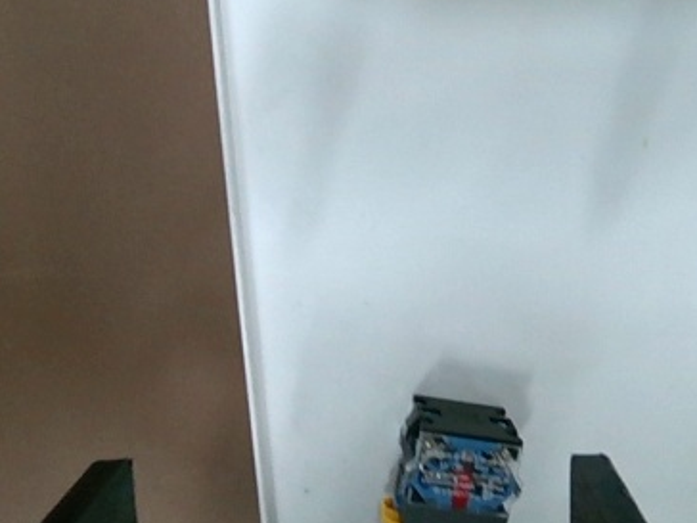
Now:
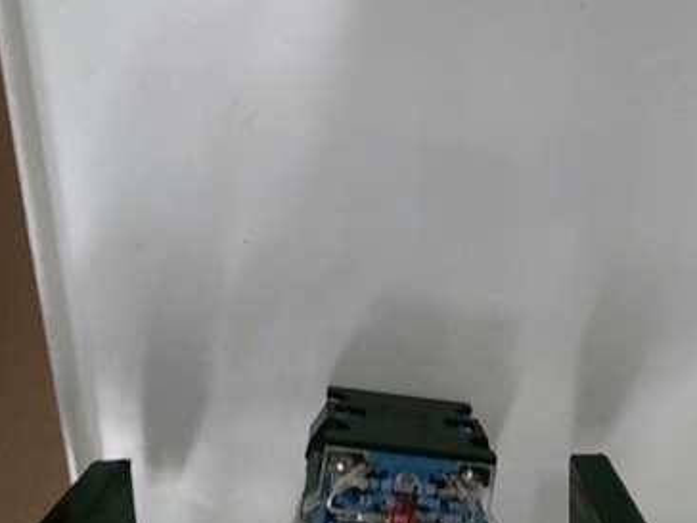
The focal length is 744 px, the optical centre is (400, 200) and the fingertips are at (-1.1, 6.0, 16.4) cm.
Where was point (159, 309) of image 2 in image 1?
[309, 343]
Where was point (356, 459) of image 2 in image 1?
[438, 440]
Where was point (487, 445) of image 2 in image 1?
[516, 434]
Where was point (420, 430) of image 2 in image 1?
[474, 424]
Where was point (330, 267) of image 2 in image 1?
[418, 320]
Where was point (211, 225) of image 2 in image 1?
[344, 291]
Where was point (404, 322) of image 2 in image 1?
[463, 358]
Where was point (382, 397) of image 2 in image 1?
[449, 402]
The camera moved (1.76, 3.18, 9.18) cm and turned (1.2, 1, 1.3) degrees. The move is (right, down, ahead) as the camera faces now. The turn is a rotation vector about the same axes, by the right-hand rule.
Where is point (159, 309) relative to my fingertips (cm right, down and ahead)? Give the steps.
Match in image 1: (309, 343)
Lens distortion: small
Corrected for the turn = (309, 343) rotated by (-1.2, -1, -1.3) degrees = (299, 362)
Shift in x = 299 − 159 = 140 px
Pixels from centre = 299 − 400 = -101 px
Depth = (focal length × move right − pixels from centre × move ahead) ÷ shift = (744 × 1.76 − (-101) × 9.18) ÷ 140 = (1309.44 − (-927.18)) ÷ 140 = 2236.62 ÷ 140 = 16.0 cm
Right of the camera = (x − centre x) × depth ÷ focal length = (159 − 400) × 16.0 ÷ 744 = -5.2 cm
Down from the camera = (y − centre y) × depth ÷ focal length = (309 − 200) × 16.0 ÷ 744 = 2.3 cm
From the fingertips = (right, down, depth) − fingertips = (-5.2, 2.3, 16.0) − (-1.1, 6.0, 16.4) = (-4.1, -3.7, -0.4) cm
Between the fingers? no
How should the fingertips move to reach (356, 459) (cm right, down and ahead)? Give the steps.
Match in image 1: (438, 440)
Lens distortion: small
Corrected for the turn = (438, 440) rotated by (-1.2, -1, -1.3) degrees = (431, 456)
Shift in x = 431 − 356 = 75 px
Pixels from centre = 431 − 400 = 31 px
Depth = (focal length × move right − pixels from centre × move ahead) ÷ shift = (744 × 1.76 − 31 × 9.18) ÷ 75 = (1309.44 − 284.58) ÷ 75 = 1024.86 ÷ 75 = 13.7 cm
Right of the camera = (x − centre x) × depth ÷ focal length = (356 − 400) × 13.7 ÷ 744 = -0.8 cm
Down from the camera = (y − centre y) × depth ÷ focal length = (459 − 200) × 13.7 ÷ 744 = 4.8 cm
From the fingertips = (right, down, depth) − fingertips = (-0.8, 4.8, 13.7) − (-1.1, 6.0, 16.4) = (0.3, -1.2, -2.7) cm
Between the fingers? maybe
